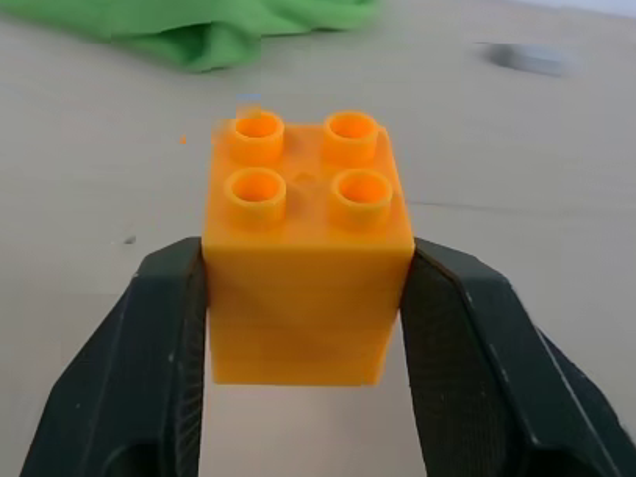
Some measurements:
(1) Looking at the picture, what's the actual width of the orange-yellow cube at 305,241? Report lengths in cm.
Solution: Around 3.0 cm.
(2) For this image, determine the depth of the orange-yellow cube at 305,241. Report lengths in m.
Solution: Around 0.088 m.
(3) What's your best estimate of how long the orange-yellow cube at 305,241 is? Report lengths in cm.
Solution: Around 4.6 cm.
